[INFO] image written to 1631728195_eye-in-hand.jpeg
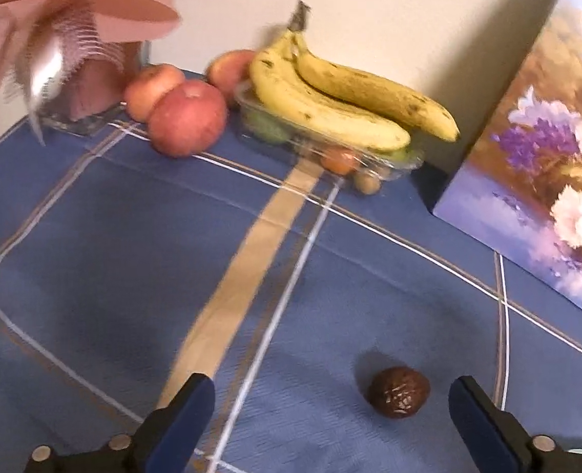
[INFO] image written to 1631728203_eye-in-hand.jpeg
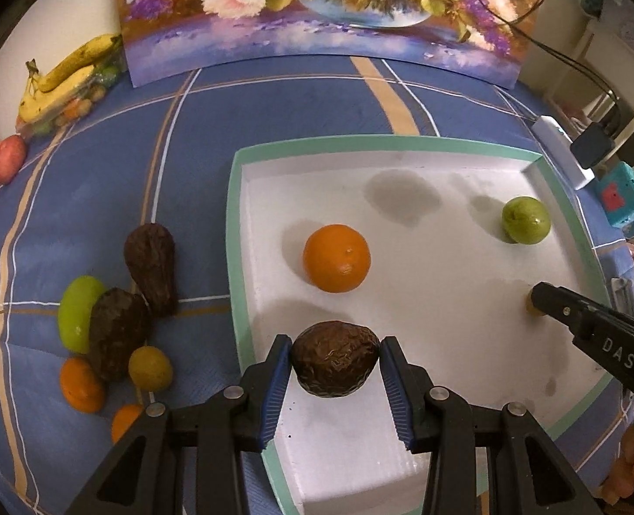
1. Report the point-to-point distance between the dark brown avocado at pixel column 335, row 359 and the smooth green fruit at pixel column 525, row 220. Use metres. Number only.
0.167
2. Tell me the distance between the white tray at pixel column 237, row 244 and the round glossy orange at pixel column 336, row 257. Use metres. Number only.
0.051
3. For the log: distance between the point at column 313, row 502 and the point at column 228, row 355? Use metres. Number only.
0.099
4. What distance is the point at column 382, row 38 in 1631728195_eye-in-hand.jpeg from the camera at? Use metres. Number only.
0.293
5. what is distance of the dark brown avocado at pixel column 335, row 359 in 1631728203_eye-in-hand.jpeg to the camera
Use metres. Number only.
0.099
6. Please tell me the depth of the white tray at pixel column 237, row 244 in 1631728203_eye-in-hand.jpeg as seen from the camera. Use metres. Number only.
0.134
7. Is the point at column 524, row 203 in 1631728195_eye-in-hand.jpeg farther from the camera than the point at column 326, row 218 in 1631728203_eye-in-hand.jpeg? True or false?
True
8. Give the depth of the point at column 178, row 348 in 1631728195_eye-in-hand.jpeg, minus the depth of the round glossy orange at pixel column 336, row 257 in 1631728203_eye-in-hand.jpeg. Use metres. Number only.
0.051
